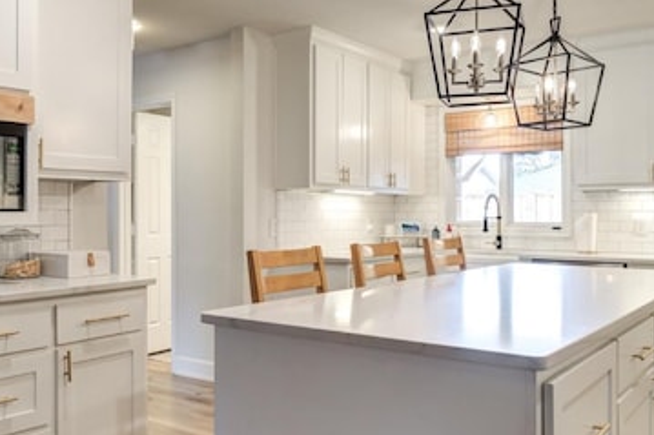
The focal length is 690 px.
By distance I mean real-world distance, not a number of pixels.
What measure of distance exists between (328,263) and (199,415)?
4.42 feet

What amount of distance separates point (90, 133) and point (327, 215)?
2.51 m

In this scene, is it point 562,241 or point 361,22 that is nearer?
point 361,22

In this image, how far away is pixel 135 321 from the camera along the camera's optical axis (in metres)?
3.01

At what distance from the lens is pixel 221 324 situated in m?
1.79

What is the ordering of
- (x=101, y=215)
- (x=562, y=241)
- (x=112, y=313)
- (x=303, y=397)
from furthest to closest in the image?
(x=562, y=241) → (x=101, y=215) → (x=112, y=313) → (x=303, y=397)

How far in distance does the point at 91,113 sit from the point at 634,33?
145 inches

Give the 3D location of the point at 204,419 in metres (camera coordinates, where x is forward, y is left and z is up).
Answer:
(3.99, 0.71, -1.17)

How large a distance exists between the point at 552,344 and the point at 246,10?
3.33 metres

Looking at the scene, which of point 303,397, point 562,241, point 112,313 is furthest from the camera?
point 562,241

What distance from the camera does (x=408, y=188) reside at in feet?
19.2

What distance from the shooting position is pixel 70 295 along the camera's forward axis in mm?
2730

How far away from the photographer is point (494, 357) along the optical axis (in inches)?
54.0

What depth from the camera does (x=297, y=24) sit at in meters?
4.61

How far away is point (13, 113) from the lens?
2681mm

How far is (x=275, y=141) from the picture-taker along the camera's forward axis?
481 cm

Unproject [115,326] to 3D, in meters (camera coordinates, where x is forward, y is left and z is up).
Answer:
(2.92, 0.91, -0.47)

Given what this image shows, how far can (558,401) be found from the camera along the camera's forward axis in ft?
4.56

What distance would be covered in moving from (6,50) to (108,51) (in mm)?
612

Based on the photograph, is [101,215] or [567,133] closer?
[101,215]

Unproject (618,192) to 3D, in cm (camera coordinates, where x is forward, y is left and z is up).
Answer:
(517, -212, 19)

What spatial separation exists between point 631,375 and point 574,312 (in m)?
0.28

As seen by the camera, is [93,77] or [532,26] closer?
[93,77]
